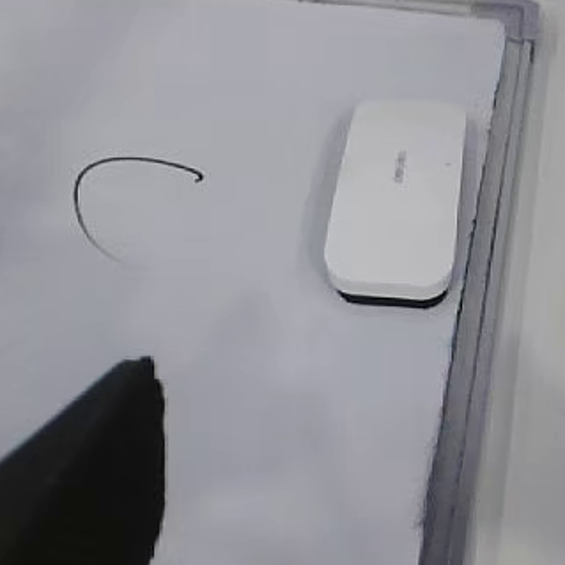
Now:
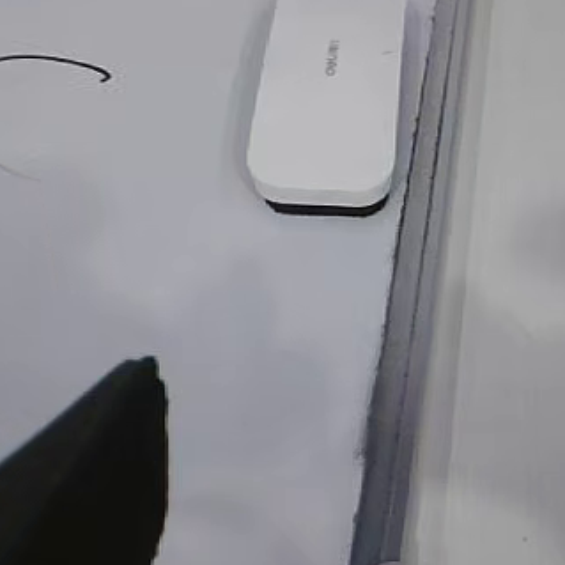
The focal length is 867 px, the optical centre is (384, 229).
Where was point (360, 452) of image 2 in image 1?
[419, 523]
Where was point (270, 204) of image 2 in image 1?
[341, 295]
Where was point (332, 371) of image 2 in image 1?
[395, 447]
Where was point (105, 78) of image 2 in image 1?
[198, 179]
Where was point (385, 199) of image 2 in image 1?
[444, 293]
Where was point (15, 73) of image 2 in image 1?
[121, 172]
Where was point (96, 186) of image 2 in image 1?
[188, 274]
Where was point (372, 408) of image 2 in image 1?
[431, 482]
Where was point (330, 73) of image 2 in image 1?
[398, 180]
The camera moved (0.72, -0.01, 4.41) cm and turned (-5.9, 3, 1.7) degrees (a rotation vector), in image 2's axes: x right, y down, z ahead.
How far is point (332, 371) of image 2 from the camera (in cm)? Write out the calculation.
Same point in image 1: (395, 447)
Lens distortion: small
Without the rotation = (395, 447) rotated by (5.9, -3, -1.7) degrees = (355, 354)
Parallax in x = 355 - 332 = 23 px
Pixels from centre = 355 - 384 = -29 px
Depth = (focal length * move right - pixels from centre * move ahead) / parallax = (867 * 0.72 - (-29) * 4.41) / 23 = (624.24 - (-127.89)) / 23 = 752.13 / 23 = 32.7 cm
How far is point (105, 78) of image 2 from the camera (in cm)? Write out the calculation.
Same point in image 1: (198, 179)
Lens distortion: small
Without the rotation = (198, 179) rotated by (5.9, -3, -1.7) degrees = (145, 94)
Parallax in x = 145 - 105 = 40 px
Pixels from centre = 145 - 384 = -239 px
Depth = (focal length * move right - pixels from centre * move ahead) / parallax = (867 * 0.72 - (-239) * 4.41) / 40 = (624.24 - (-1053.99)) / 40 = 1678.23 / 40 = 42.0 cm
